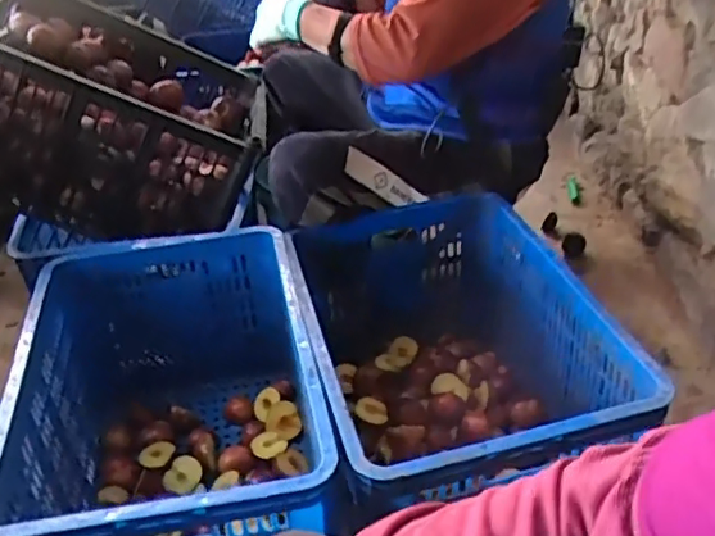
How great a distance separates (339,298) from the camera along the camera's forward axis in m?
1.279

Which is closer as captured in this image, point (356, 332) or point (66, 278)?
point (66, 278)

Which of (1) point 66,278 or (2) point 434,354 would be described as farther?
(2) point 434,354

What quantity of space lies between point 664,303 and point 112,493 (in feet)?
3.602

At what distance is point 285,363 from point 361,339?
146mm

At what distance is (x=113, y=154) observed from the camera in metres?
1.211

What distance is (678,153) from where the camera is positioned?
52.94 inches

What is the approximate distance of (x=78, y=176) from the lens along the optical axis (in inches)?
49.11

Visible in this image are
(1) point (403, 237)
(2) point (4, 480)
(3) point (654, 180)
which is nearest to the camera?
(2) point (4, 480)

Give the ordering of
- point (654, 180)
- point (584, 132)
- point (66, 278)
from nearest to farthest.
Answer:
1. point (66, 278)
2. point (654, 180)
3. point (584, 132)

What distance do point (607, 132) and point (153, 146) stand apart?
112.8 centimetres

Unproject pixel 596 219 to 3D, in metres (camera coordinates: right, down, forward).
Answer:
(0.561, -0.113, 1.678)

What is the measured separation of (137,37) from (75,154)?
372mm

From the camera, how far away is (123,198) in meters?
1.287

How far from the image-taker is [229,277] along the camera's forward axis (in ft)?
3.920

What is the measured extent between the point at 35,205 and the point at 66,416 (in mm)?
395

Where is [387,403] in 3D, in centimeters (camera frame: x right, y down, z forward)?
(4.7, 21.6, 113.9)

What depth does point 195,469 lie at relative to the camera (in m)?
1.105

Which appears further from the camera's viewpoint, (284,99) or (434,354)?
(284,99)

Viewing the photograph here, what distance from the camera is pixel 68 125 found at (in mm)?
1162

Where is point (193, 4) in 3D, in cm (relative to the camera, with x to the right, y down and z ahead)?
(-46.7, -75.0, 206.0)

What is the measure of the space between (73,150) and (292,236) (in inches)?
15.82

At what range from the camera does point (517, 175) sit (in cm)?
128.8
